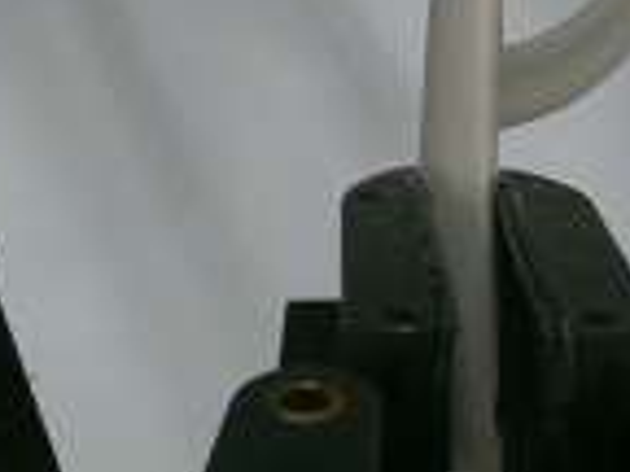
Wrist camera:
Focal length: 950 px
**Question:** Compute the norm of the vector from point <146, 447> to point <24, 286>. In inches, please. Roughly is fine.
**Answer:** 2 inches

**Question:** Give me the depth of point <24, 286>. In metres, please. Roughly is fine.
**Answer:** 0.22 metres

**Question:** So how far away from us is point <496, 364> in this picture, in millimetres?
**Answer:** 92 millimetres

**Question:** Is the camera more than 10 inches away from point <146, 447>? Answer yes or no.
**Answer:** No

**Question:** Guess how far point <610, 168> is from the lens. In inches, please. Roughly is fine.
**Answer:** 8 inches

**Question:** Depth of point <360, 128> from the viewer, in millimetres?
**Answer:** 212 millimetres

